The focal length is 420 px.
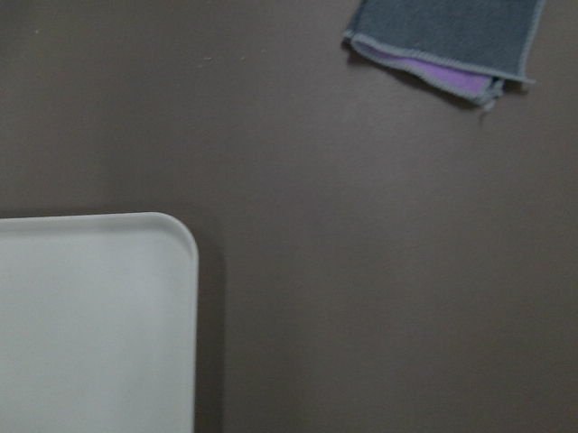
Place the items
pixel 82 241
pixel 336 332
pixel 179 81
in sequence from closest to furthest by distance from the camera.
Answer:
pixel 336 332, pixel 82 241, pixel 179 81

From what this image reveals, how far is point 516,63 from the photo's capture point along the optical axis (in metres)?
0.306

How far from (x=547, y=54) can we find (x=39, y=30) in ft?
1.323

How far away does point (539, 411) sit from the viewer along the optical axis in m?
0.267

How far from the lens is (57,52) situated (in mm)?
339

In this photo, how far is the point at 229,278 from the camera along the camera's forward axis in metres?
0.295

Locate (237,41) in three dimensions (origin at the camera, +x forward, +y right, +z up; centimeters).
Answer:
(33.0, -4.2, 13.8)

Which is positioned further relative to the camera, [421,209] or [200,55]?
[200,55]

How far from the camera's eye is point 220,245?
0.984 ft

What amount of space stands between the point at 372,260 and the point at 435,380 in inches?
3.46

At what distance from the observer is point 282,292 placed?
0.956 ft

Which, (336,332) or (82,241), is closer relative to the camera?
(336,332)

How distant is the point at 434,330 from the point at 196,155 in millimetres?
210

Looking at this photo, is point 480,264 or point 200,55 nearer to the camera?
point 480,264

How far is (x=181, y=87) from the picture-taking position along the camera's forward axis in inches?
12.82

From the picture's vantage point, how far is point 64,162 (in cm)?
32.0

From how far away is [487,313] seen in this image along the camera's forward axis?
0.281 meters

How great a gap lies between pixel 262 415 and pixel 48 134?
264 mm

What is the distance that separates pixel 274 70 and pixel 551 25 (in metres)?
0.214

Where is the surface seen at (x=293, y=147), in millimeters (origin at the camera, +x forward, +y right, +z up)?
(311, 3, 50)

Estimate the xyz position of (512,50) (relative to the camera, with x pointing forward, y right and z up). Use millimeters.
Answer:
(306, 163, 122)

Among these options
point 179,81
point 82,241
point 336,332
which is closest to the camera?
point 336,332

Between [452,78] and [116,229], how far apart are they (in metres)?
0.268
